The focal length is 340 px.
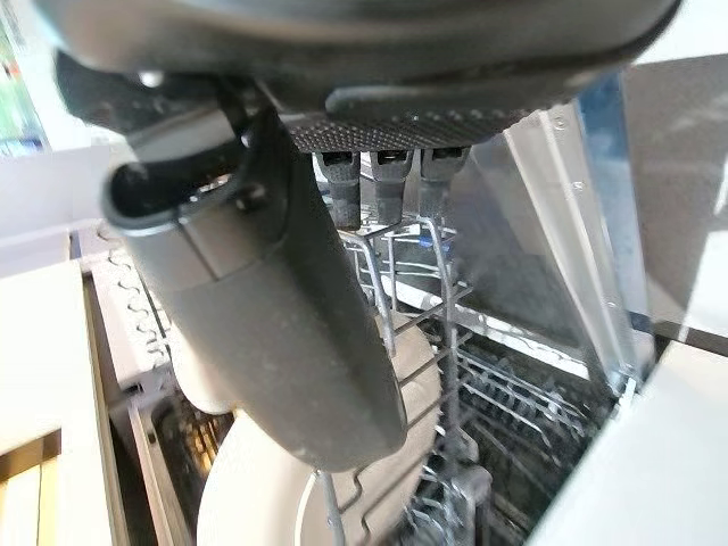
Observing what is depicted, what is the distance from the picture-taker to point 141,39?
0.042 m

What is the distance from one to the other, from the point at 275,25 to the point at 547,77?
0.123ft

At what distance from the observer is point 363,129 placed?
7.9 centimetres

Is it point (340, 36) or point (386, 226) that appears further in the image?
point (386, 226)

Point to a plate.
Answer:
[256,499]

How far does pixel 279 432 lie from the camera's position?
7.9 centimetres

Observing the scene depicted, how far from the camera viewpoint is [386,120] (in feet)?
0.204

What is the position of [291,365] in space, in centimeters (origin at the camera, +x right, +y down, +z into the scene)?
(-1.4, 1.6, 6.8)

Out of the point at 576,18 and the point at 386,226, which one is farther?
the point at 386,226

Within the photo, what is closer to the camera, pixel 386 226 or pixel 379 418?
pixel 379 418

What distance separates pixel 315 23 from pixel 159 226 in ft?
0.113

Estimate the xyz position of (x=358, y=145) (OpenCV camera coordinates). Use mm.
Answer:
(-1, -37, 91)

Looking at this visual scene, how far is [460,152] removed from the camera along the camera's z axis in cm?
11.5

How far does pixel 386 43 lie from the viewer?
43 mm

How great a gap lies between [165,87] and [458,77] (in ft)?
0.137

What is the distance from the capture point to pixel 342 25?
4.3 cm

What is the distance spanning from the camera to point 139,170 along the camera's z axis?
54 mm
